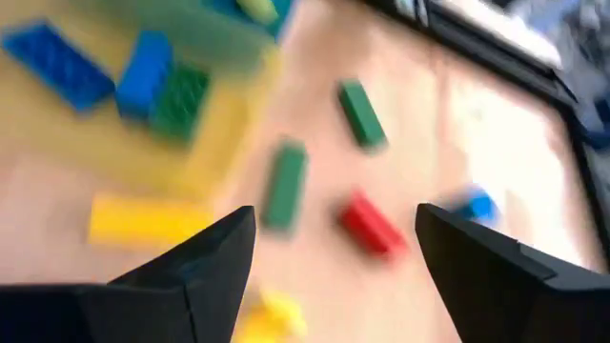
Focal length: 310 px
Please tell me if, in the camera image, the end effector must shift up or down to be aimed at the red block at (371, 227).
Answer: Down.
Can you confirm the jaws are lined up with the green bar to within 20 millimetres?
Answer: No.
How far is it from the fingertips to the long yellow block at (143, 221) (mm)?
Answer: 148 millimetres.
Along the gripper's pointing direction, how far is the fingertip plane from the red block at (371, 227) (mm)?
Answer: 120 millimetres.
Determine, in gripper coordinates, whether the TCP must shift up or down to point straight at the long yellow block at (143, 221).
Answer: Down.
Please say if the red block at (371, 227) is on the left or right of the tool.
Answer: Right.
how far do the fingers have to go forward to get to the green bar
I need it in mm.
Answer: 133 millimetres.
